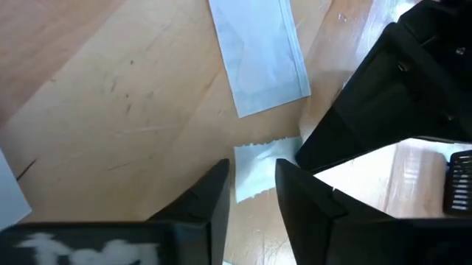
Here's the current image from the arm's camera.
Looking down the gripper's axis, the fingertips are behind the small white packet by 0.5 inches.
